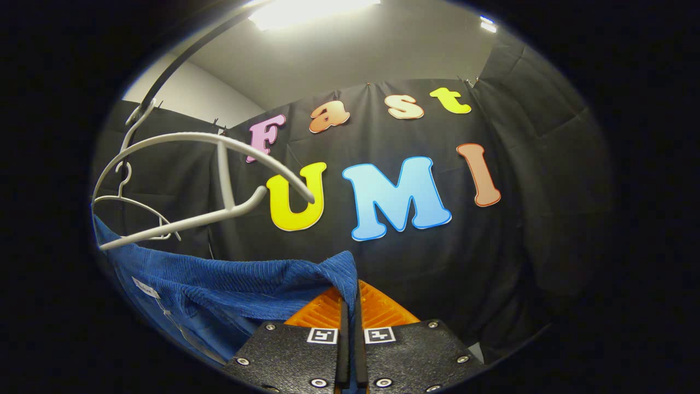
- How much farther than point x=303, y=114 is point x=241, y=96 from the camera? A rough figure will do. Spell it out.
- eight hundred fifty-three millimetres
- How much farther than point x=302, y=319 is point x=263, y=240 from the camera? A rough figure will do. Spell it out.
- six hundred twenty-eight millimetres
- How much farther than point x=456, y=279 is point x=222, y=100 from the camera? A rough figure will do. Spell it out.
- nine hundred eighteen millimetres
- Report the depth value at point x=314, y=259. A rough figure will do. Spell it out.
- six hundred twenty-five millimetres
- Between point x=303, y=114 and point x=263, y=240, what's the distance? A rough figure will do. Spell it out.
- seven hundred eighty-eight millimetres
